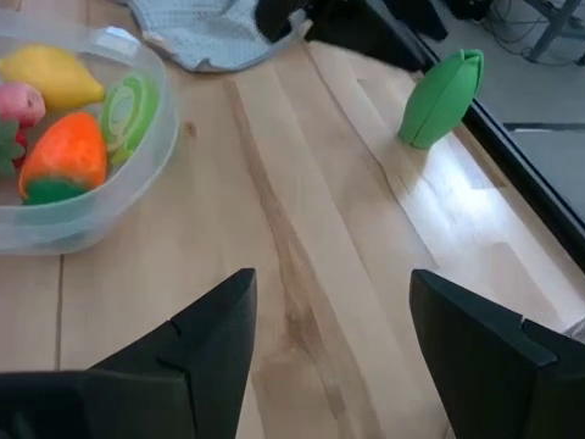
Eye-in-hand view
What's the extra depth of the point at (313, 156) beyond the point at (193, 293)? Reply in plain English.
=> The additional distance from the camera to the point at (313, 156), beyond the point at (193, 293), is 99 mm.
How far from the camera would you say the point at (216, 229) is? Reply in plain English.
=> The range from the camera to the point at (216, 229) is 261 mm.
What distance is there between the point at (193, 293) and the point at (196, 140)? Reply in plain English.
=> As the crow flies, the point at (193, 293) to the point at (196, 140) is 131 mm.
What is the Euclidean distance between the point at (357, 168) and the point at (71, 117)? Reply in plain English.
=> Taking depth into account, the point at (357, 168) and the point at (71, 117) are 207 mm apart.
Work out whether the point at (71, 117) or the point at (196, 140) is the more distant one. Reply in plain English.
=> Of the point at (71, 117) and the point at (196, 140), the one farther from the camera is the point at (196, 140).
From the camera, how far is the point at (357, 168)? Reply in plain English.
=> The depth at the point at (357, 168) is 331 mm.
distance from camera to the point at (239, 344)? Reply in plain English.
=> Relative to the camera, the point at (239, 344) sits at a depth of 85 mm.
